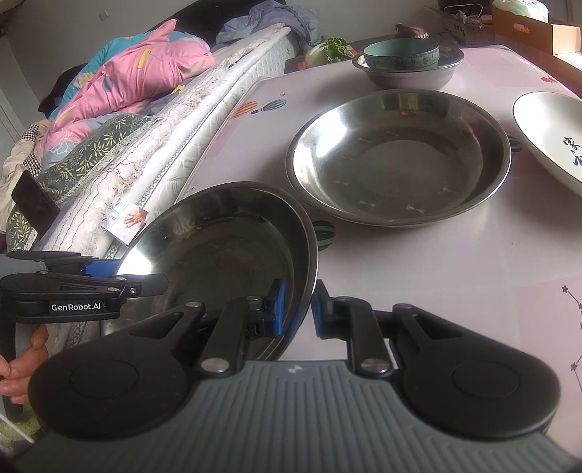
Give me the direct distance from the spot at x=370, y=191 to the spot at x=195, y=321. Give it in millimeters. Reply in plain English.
It's about 184 millimetres.
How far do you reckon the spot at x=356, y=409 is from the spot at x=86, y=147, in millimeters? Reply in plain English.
Close to 594 millimetres.
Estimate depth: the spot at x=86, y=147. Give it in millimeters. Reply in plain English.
411 millimetres.
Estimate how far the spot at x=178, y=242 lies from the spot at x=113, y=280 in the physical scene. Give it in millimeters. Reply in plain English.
It comes to 70 millimetres.
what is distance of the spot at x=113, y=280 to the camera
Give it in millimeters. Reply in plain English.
Approximately 154 millimetres.
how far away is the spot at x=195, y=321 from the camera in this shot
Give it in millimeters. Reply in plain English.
It's roughly 79 millimetres from the lens.
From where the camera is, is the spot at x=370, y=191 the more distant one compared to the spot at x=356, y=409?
Yes
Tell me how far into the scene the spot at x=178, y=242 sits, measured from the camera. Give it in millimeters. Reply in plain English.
Depth: 214 millimetres.
